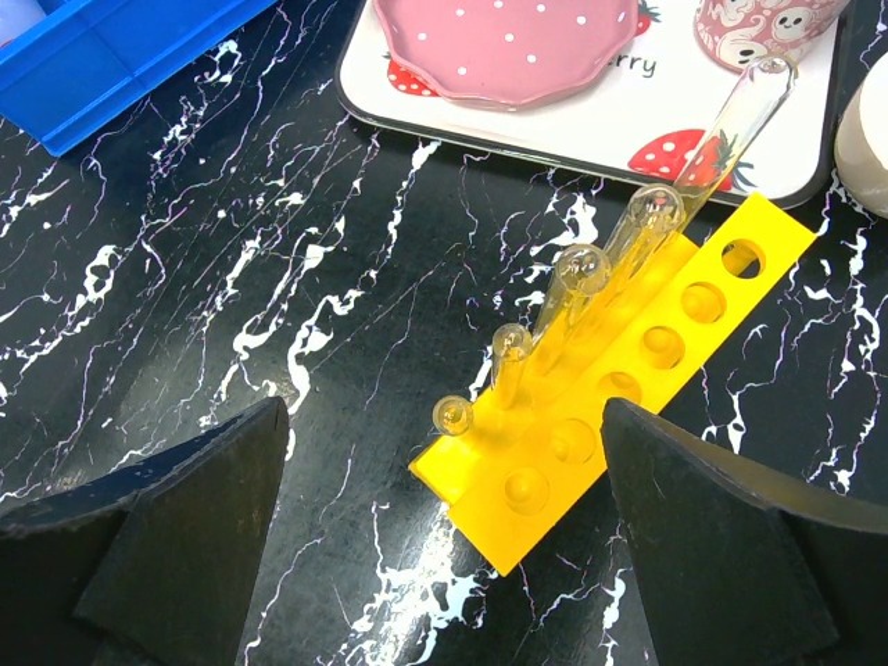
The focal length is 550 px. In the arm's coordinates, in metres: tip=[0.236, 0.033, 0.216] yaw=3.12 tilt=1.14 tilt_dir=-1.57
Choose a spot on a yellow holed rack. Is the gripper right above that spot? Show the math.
Yellow holed rack: at (522, 457)
Going straight down, the gripper lands at: (463, 454)
Error right in the image ~ 0.030 m
Error up in the image ~ -0.006 m
Image right, in the arm's axes = (cos(yaw), sin(yaw)) = (cos(3.12), sin(3.12)) = (-1.000, 0.022)
Image up, in the arm's axes = (-sin(yaw), cos(yaw)) = (-0.022, -1.000)
Move = error right * image right + error up * image up = 0.030 * (-1.000, 0.022) + (-0.006) * (-0.022, -1.000) = (-0.030, 0.007) m
Target = tip + move = (0.236, 0.033) + (-0.030, 0.007) = (0.206, 0.040) m
Distance to move = sqrt((-0.030)**2 + 0.007**2) = 0.031 m
Lined up (within 0.02 m)? 0.031 >= 0.02, so no
